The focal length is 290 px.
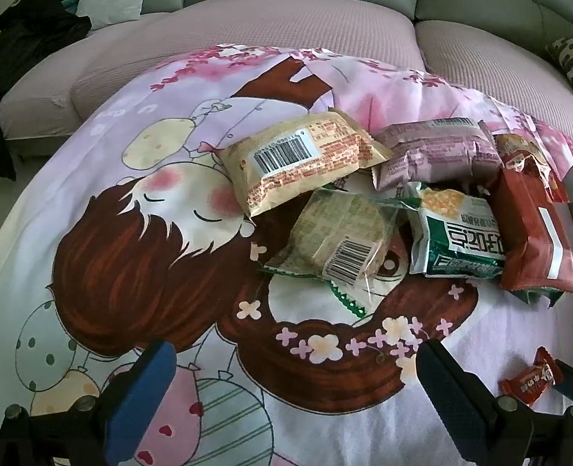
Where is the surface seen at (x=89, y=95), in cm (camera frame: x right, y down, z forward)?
(-45.5, -32.9, 51.3)

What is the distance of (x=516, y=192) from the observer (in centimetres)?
13.8

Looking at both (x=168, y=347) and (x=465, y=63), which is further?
(x=465, y=63)

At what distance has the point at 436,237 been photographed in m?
0.14

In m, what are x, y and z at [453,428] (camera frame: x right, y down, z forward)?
(0.055, 0.062, 0.068)

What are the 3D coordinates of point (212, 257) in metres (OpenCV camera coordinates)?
(-0.043, 0.014, 0.169)

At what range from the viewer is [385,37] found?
429mm

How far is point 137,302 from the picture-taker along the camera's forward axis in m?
0.15

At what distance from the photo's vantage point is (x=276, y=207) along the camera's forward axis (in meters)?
0.19

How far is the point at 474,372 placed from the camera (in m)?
0.12

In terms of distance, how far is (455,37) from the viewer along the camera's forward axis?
483 mm

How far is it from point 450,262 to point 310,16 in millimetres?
558

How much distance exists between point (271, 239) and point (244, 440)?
0.369 feet

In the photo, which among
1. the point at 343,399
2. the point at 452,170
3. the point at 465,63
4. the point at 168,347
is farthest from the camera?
the point at 465,63

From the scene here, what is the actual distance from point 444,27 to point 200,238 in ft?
2.71

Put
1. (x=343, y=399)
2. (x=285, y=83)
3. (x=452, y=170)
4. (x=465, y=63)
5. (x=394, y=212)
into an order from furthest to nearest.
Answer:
(x=465, y=63), (x=285, y=83), (x=452, y=170), (x=394, y=212), (x=343, y=399)

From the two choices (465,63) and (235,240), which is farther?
(465,63)

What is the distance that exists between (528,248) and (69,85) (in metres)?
0.88

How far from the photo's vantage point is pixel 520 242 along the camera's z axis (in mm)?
125

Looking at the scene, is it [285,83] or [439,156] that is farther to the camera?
[285,83]

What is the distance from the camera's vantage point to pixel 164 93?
278mm

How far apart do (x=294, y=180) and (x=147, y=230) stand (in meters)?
0.10

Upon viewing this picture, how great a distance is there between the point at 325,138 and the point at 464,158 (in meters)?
0.10
